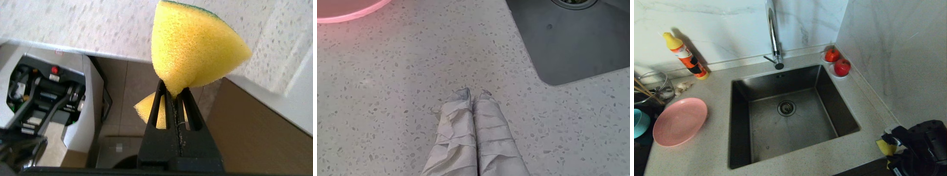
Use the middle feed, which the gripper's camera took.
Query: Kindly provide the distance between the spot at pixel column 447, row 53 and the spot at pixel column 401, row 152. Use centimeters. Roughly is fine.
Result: 11 centimeters
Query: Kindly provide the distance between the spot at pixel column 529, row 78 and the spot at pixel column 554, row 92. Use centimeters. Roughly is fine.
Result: 3 centimeters
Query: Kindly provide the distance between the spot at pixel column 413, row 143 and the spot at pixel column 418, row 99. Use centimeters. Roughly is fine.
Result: 4 centimeters
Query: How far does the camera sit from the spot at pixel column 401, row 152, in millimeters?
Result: 243 millimeters
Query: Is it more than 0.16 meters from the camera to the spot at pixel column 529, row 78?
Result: yes
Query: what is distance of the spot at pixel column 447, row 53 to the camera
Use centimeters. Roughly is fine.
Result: 29 centimeters
